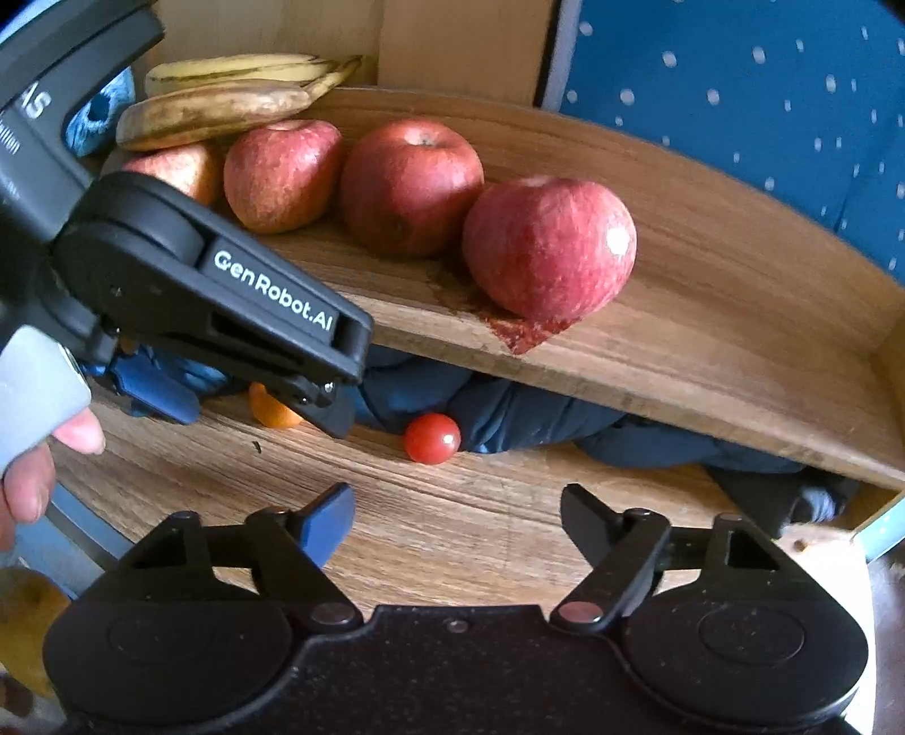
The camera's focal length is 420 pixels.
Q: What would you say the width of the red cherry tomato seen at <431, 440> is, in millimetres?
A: 27 millimetres
